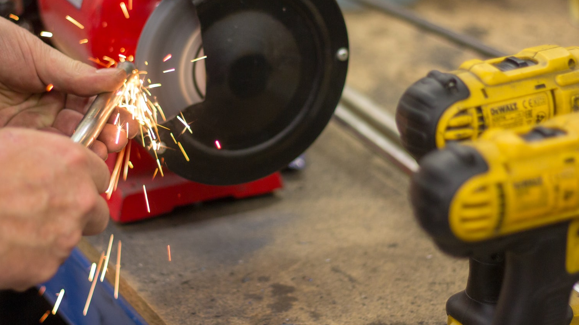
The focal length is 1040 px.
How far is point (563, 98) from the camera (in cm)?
55.3
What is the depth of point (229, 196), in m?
0.760
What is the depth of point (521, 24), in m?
1.068
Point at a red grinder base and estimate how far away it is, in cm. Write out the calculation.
Location: (170, 190)
Edges: (113, 193), (281, 187)
Size in the image = sqrt((281 - 113)^2 + (193 - 187)^2) = 168 px
Physical size: about 11.8 cm
Distance from the camera = focal length * physical size / size in the image = 1040 * 11.8 / 168 = 73.0 cm
